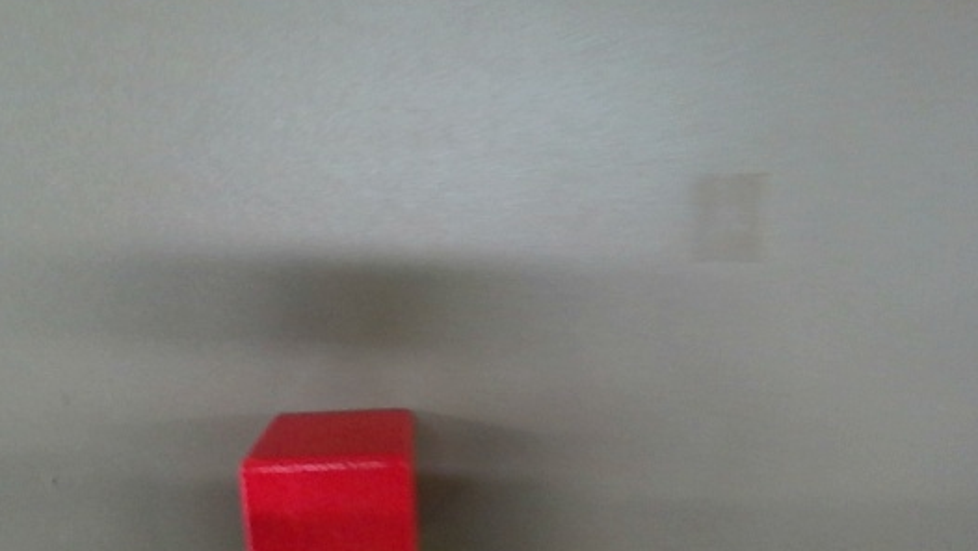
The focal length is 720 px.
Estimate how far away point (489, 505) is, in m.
0.256
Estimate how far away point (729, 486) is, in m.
0.255
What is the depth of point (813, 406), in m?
0.249
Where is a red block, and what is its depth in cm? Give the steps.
Location: (331, 510)
Edge pixels: (242, 516), (414, 509)
Span in pixels = √((414 - 242)² + (516 - 509)²) = 172 px
Real span ≈ 4.8 cm
Depth = focal length · real span / span in pixels = 720 · 4.8 / 172 = 20.1 cm
